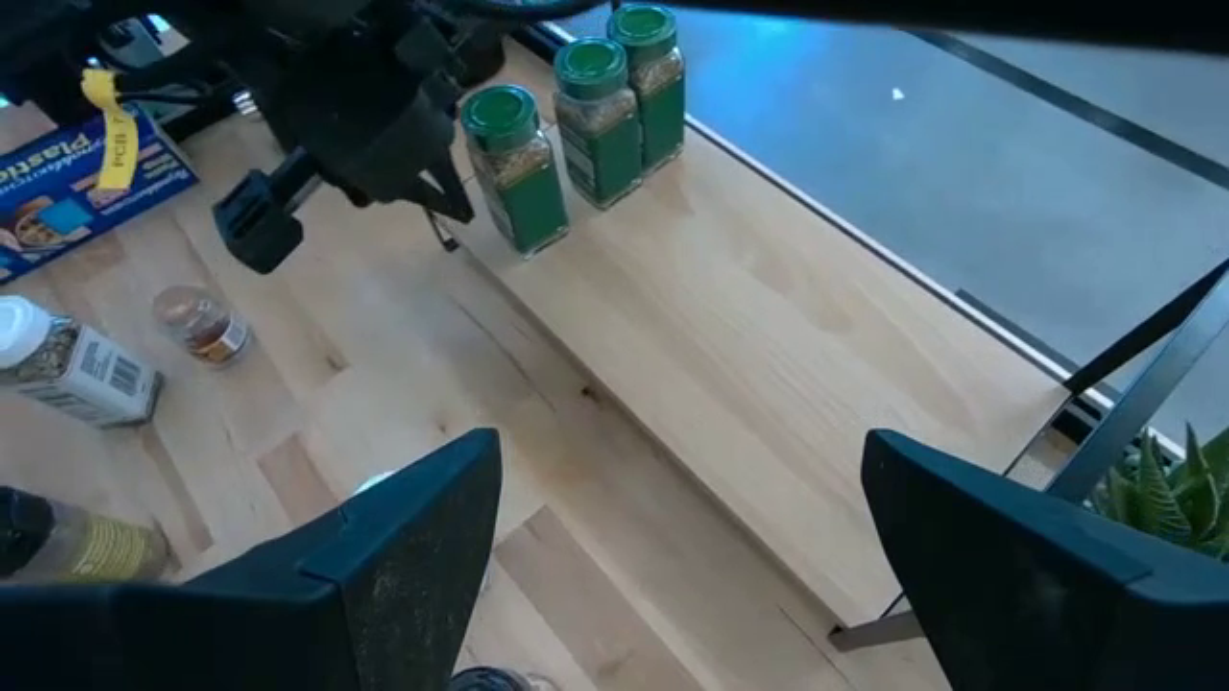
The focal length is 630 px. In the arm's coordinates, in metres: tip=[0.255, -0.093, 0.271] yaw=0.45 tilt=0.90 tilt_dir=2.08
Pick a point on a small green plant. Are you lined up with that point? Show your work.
Small green plant: pixel (1172, 503)
Spot straight below the gripper: (683, 640)
Gap right in the picture ≈ 0.237 m
Gap up in the picture ≈ 0.051 m
Picture right, in the arm's axes = (cos(yaw), sin(yaw)) = (cos(0.45), sin(0.45)) = (0.900, 0.435)
Picture up, in the arm's axes = (-sin(yaw), cos(yaw)) = (-0.435, 0.900)
Move = gap right · picture right + gap up · picture up = 0.237 · (0.900, 0.435) + 0.051 · (-0.435, 0.900) = (0.191, 0.149) m
Target = tip + move = (0.255, -0.093) + (0.191, 0.149) = (0.446, 0.056) m
Length of the move = √(0.191² + 0.149²) = 0.242 m
Lined up (within 0.02 m)? 0.242 ≥ 0.02, so no
